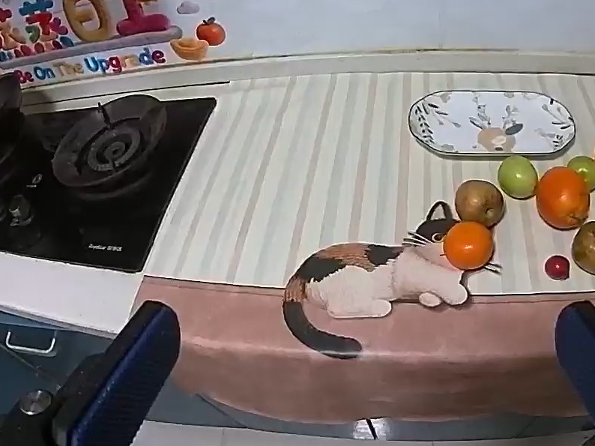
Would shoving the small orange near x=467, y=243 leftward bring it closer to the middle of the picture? yes
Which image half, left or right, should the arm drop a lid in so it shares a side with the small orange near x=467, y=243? right
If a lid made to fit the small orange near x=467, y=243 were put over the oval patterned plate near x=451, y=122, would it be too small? yes
